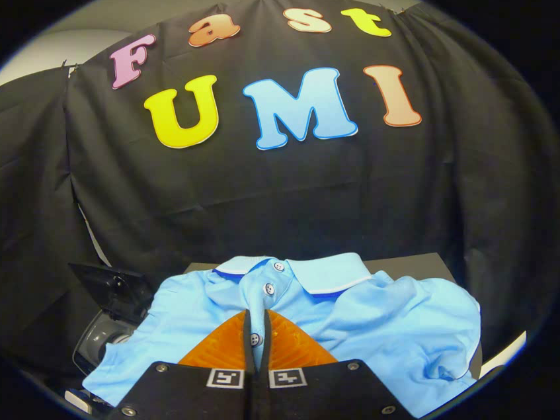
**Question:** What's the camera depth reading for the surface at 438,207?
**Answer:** Somewhere near 68.1 cm.

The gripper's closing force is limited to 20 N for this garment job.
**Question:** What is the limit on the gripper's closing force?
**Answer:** The closing force is limited to 20 N.

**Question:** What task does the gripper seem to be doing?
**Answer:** Handling or folding a shirt

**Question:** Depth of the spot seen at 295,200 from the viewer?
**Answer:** It's roughly 77.9 cm from the lens.

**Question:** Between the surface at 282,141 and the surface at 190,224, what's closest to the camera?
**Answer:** The surface at 282,141.

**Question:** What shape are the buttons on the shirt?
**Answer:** The buttons are round.

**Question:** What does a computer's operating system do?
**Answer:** It manages the computer's hardware and lets other programs run.

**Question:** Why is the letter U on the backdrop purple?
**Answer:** The letter U is not purple; it is yellow.

